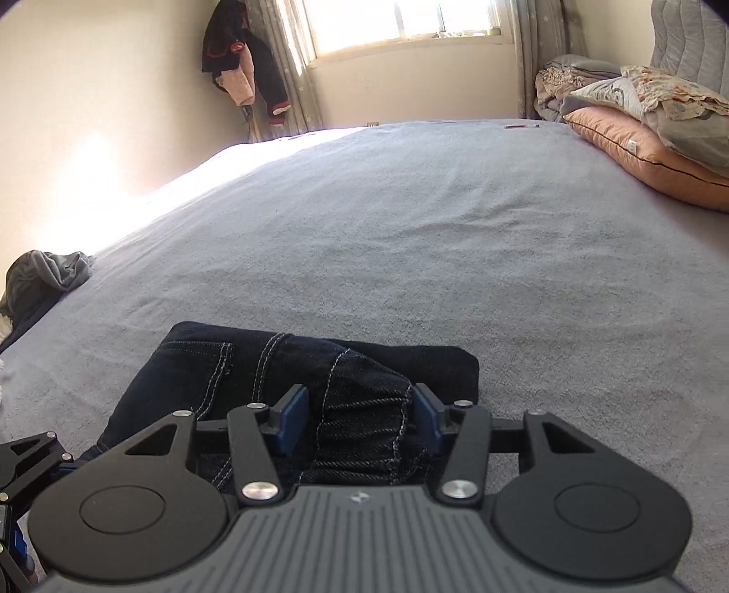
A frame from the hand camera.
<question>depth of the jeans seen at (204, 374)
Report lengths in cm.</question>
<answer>20.5 centimetres.</answer>
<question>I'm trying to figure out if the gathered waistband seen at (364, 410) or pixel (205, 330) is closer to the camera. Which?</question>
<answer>The gathered waistband seen at (364, 410).</answer>
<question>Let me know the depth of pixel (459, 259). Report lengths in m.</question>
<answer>0.345 metres.</answer>
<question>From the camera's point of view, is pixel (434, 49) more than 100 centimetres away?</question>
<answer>Yes.</answer>
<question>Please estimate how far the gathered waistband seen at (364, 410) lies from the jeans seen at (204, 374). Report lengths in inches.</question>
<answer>4.7 inches.</answer>
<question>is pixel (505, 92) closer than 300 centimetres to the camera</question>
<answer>Yes.</answer>
